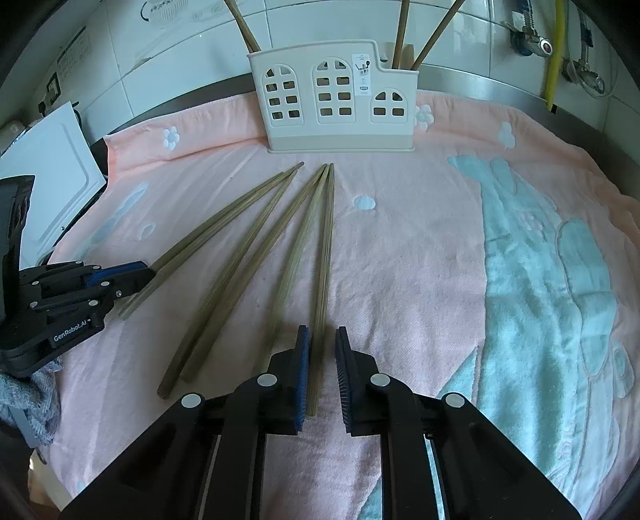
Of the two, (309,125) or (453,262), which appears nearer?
(453,262)

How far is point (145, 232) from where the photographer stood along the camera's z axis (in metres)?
0.220

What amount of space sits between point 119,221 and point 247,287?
268 mm

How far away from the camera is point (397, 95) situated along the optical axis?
0.214m

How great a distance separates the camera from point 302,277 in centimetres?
15.7

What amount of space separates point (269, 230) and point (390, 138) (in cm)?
19.1

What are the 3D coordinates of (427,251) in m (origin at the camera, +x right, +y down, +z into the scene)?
(0.076, -0.014, 0.160)

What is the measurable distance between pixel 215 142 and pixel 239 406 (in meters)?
0.392

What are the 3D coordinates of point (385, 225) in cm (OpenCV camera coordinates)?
(5.0, -3.5, 18.1)

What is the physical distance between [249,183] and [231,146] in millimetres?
145

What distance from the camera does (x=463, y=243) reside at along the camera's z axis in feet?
0.529

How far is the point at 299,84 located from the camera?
8.52 inches

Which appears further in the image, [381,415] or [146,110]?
[146,110]

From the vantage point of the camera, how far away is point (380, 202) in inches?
7.92

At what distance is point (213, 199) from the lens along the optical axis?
23.8 cm

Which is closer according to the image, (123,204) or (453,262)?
(453,262)

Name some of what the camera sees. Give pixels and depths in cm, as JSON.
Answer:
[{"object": "pink towel", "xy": [400, 248], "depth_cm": 16.5}]

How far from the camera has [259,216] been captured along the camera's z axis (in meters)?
0.203
